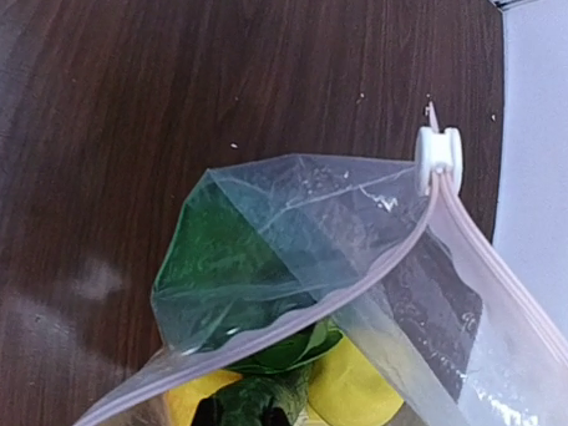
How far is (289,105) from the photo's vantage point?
1.174ft

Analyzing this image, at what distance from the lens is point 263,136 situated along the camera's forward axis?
13.57 inches

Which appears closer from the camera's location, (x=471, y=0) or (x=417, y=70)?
(x=417, y=70)

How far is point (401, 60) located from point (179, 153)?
0.908 ft

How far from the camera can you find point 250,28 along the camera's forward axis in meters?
0.335

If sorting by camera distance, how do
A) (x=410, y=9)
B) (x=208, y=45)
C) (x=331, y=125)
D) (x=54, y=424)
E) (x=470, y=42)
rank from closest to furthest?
(x=54, y=424)
(x=208, y=45)
(x=331, y=125)
(x=410, y=9)
(x=470, y=42)

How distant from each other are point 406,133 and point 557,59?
33.7 centimetres

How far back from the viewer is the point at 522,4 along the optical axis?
0.585 meters

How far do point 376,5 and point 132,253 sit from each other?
356 mm

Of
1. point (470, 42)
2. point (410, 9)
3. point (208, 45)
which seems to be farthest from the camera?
point (470, 42)

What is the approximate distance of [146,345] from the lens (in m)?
0.295

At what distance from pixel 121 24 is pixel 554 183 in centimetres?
56.2

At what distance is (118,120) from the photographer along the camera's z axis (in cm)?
28.0

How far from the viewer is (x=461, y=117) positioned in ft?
1.644

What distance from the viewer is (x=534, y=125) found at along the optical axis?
0.550 m

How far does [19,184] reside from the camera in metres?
0.243

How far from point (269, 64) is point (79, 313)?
0.251m

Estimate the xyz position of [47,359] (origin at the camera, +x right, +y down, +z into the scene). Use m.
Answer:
(-0.165, 0.106, 0.255)

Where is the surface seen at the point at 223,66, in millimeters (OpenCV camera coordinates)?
(-47, -117, 323)

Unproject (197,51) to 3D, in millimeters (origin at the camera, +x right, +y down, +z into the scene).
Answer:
(-67, -127, 310)

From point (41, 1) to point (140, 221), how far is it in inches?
7.06

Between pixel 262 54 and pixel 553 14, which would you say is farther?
pixel 553 14
